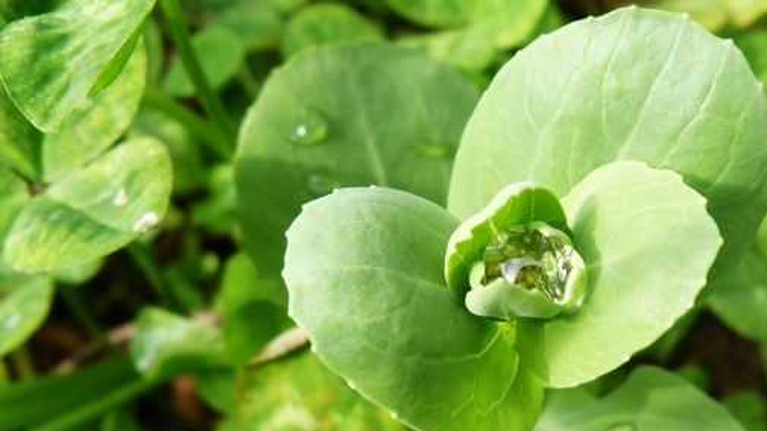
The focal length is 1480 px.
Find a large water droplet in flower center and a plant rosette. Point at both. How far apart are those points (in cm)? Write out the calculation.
Large water droplet in flower center: at (533, 260), depth ≈ 15.9 cm
Plant rosette: at (542, 232), depth ≈ 15.7 cm
Difference across the image ≈ 0.3 cm
Depth difference = 15.9 − 15.7 = 0.2 cm
Straight-line distance = √(difference across the image² + depth difference²) = √(0.3² + 0.2²) = 0.4 cm
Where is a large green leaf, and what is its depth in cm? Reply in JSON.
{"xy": [626, 117], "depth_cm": 16.1}
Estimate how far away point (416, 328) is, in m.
0.154
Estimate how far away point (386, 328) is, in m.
0.151
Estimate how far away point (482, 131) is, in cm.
16.8
